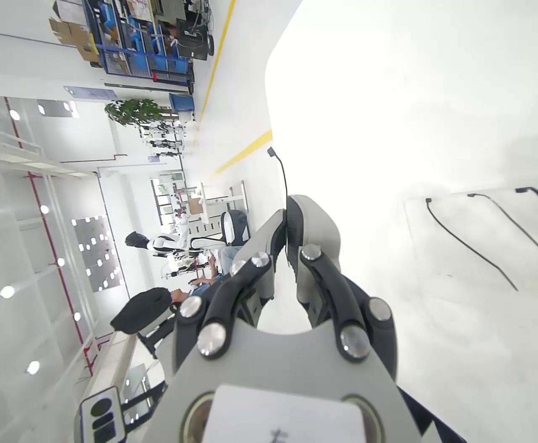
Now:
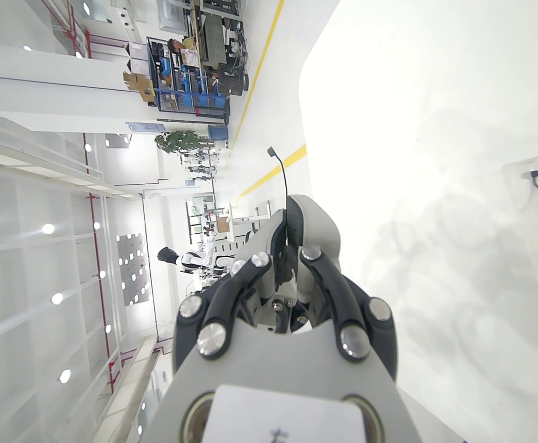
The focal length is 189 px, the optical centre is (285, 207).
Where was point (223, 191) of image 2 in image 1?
[193, 168]
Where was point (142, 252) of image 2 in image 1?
[106, 236]
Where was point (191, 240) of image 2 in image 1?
[162, 220]
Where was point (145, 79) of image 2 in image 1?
[82, 31]
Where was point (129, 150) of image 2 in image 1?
[73, 119]
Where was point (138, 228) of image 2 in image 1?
[97, 211]
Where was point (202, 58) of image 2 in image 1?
[155, 11]
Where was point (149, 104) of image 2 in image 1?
[93, 64]
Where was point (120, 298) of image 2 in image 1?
[87, 285]
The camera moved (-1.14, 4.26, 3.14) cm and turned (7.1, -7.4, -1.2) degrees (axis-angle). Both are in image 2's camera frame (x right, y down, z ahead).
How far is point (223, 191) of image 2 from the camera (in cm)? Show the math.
In image 1: (193, 168)
Lens distortion: small
Without the rotation = (193, 168) rotated by (-7.1, 7.4, 1.2) degrees = (223, 192)
Disparity in y = 192 - 191 = 1 px, too small to triangulate
Estimated depth: about 597.3 cm
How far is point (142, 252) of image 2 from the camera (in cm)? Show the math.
In image 1: (106, 236)
Lens distortion: small
Without the rotation = (106, 236) rotated by (-7.1, 7.4, 1.2) degrees = (143, 253)
Disparity in x = 143 - 142 = 1 px, too small to triangulate
Estimated depth: about 574.6 cm
